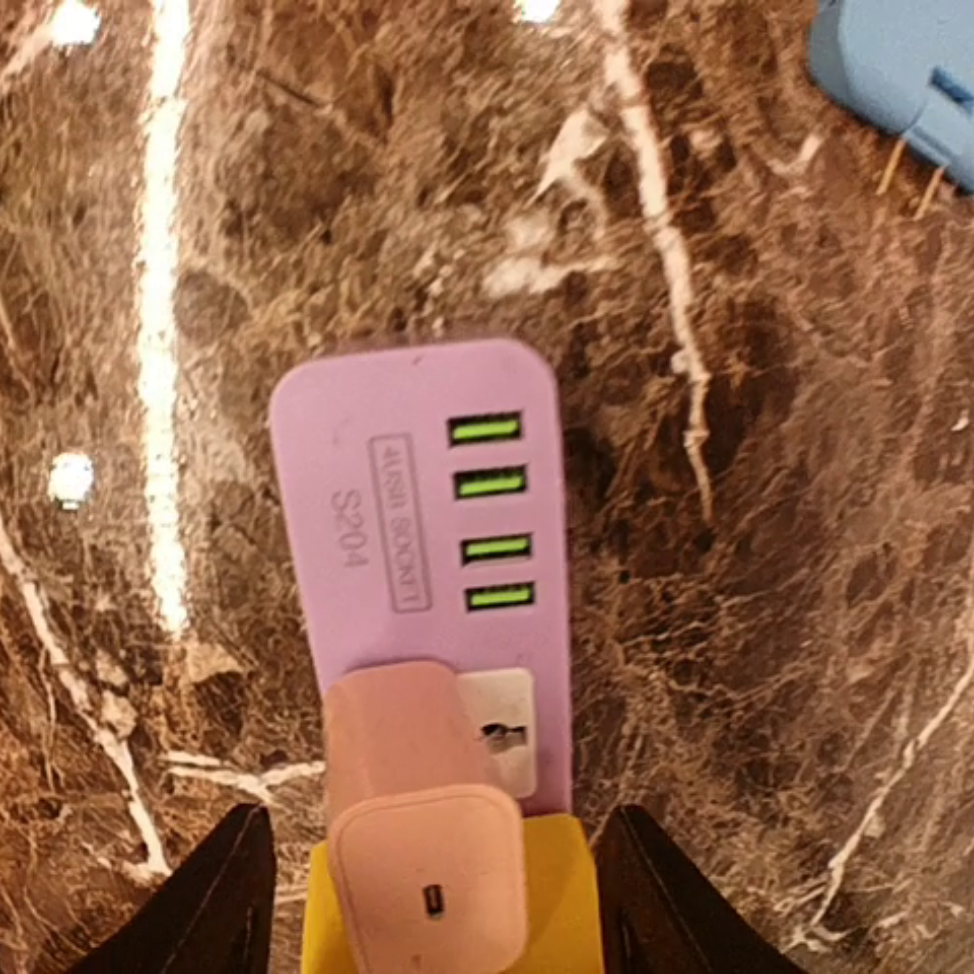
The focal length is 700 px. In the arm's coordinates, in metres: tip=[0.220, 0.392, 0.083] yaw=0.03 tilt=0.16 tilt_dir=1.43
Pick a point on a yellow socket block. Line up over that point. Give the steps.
Yellow socket block: pixel (563, 871)
Going straight down, the gripper lands at: (439, 842)
Error right in the image ~ 0.024 m
Error up in the image ~ -0.031 m
Image right, in the arm's axes = (cos(yaw), sin(yaw)) = (cos(0.03), sin(0.03)) = (1.000, 0.030)
Image up, in the arm's axes = (-sin(yaw), cos(yaw)) = (-0.030, 1.000)
Move = error right * image right + error up * image up = 0.024 * (1.000, 0.030) + (-0.031) * (-0.030, 1.000) = (0.025, -0.030) m
Goal = tip + move = (0.220, 0.392) + (0.025, -0.030) = (0.245, 0.362) m
Distance to move = sqrt(0.025**2 + (-0.030)**2) = 0.039 m
Lined up already (within 0.02 m)? 0.039 >= 0.02, so no
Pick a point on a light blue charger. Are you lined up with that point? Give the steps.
Light blue charger: pixel (954, 76)
Going straight down, the gripper lands at: (439, 842)
Error right in the image ~ 0.116 m
Error up in the image ~ 0.134 m
Image right, in the arm's axes = (cos(yaw), sin(yaw)) = (cos(0.03), sin(0.03)) = (1.000, 0.030)
Image up, in the arm's axes = (-sin(yaw), cos(yaw)) = (-0.030, 1.000)
Move = error right * image right + error up * image up = 0.116 * (1.000, 0.030) + 0.134 * (-0.030, 1.000) = (0.112, 0.137) m
Goal = tip + move = (0.220, 0.392) + (0.112, 0.137) = (0.332, 0.529) m
Distance to move = sqrt(0.112**2 + 0.137**2) = 0.177 m
Lined up (within 0.02 m)? 0.177 >= 0.02, so no
